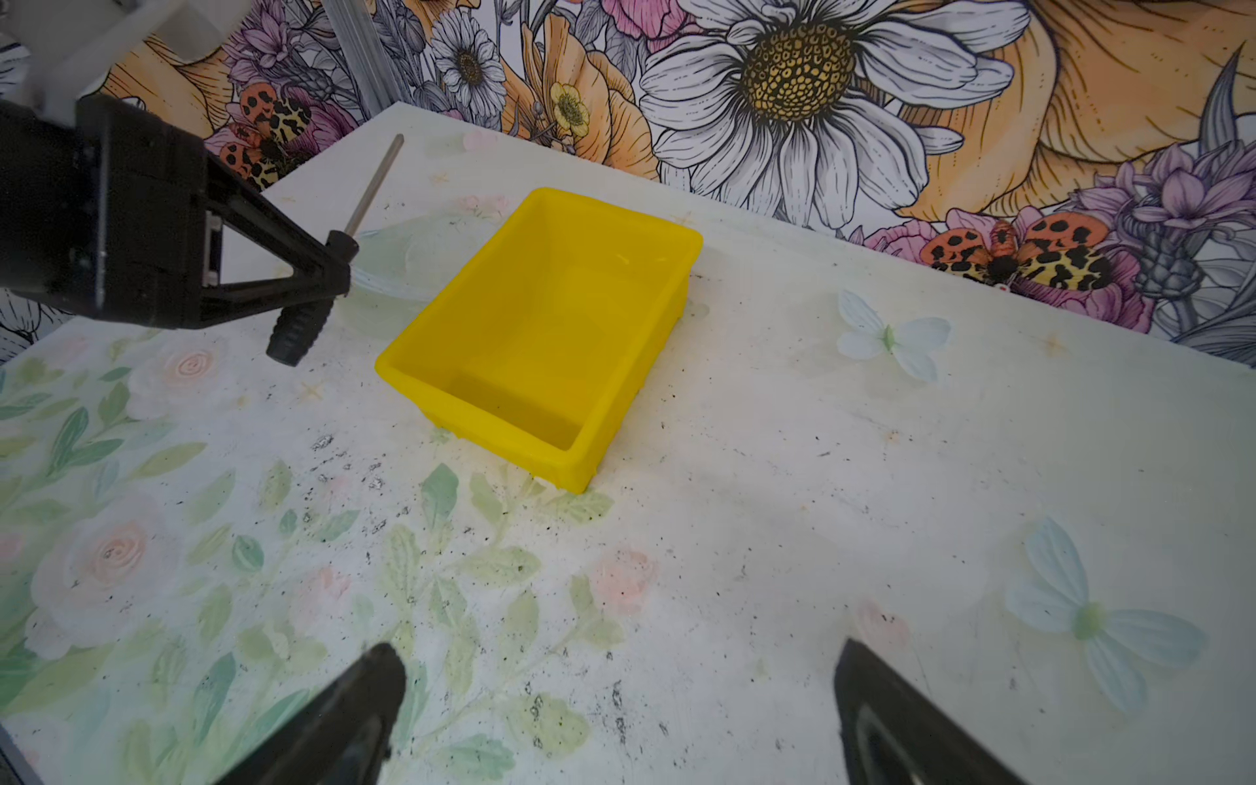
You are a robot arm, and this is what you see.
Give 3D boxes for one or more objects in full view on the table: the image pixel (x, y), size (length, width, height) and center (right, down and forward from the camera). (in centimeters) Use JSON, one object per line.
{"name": "yellow plastic bin", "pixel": [538, 351], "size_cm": [24.8, 18.6, 7.6], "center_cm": [-6.0, -4.6, 38.9]}

